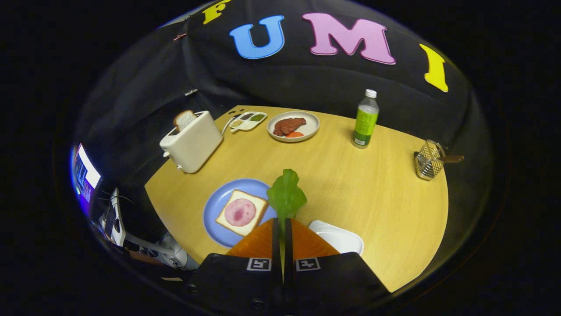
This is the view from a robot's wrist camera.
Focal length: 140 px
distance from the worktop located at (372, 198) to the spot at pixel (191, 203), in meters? Approximately 0.513 m.
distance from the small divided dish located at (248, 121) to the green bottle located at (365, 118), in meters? Approximately 0.487 m.
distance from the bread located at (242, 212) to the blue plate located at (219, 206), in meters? Approximately 0.086 m.
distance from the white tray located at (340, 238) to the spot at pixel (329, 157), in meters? Approximately 0.262 m.
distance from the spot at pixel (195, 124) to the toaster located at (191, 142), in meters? Approximately 0.072 m.
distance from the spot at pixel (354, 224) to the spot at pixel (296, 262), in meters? Approximately 0.258 m.
